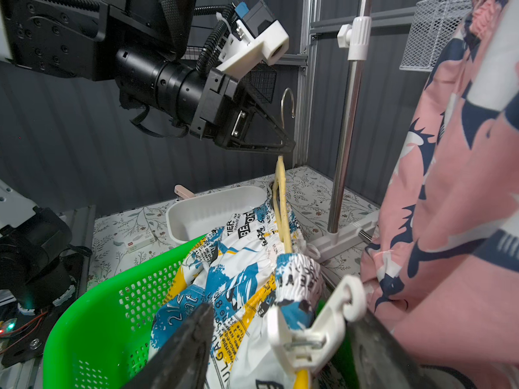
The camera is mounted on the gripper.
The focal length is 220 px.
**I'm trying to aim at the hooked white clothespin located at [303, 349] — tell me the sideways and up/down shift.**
right 0.8 centimeters; down 1.2 centimeters

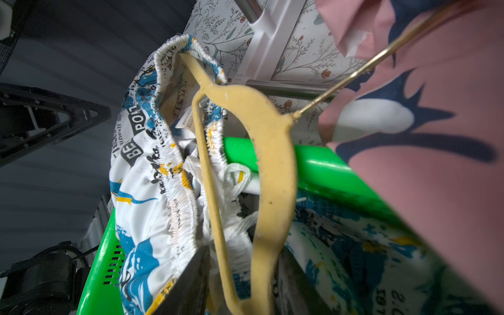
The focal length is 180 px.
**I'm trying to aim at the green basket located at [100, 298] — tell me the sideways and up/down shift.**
left 18.1 centimeters; down 16.1 centimeters

